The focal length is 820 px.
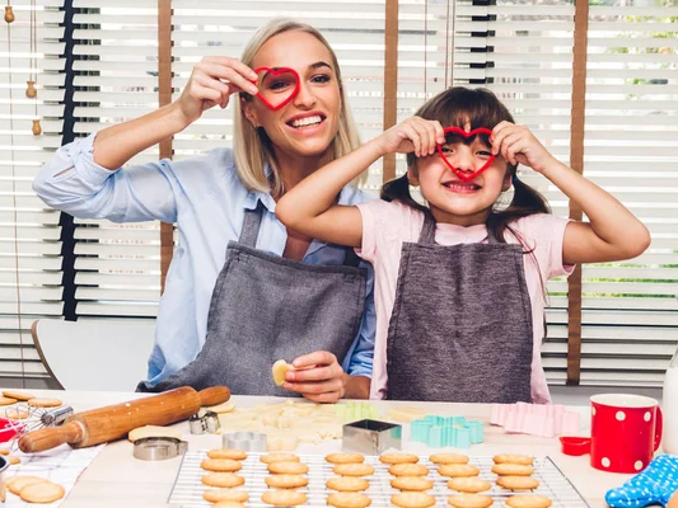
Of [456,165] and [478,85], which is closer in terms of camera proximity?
[456,165]

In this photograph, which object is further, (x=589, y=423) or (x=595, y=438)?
(x=589, y=423)

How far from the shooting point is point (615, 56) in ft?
9.45

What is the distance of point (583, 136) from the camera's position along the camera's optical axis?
2863 mm

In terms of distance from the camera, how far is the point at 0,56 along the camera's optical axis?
2916mm

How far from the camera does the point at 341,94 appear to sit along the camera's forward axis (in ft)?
7.35

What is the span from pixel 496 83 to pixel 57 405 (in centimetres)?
200

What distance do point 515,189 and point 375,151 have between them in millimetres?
422

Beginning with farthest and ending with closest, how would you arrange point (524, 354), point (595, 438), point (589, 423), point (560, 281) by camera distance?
point (560, 281), point (524, 354), point (589, 423), point (595, 438)

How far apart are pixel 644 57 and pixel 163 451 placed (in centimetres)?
232

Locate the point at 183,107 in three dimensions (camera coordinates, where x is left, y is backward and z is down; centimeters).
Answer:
(38, -200, -36)

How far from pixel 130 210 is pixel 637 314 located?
184 cm

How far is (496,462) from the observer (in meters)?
1.23

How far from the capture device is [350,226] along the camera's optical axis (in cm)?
199

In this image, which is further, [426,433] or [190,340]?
[190,340]

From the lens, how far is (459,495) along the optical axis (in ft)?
3.52

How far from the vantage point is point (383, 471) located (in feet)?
3.93

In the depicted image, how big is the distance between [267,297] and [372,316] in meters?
0.30

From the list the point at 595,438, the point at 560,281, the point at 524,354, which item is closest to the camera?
the point at 595,438

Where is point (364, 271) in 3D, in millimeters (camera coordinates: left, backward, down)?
(-63, -2040, 43)

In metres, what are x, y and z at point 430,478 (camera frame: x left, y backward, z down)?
(-0.13, -1.17, 0.32)

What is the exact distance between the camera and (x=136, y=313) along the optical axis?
2974 mm

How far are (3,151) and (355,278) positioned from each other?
1608 millimetres
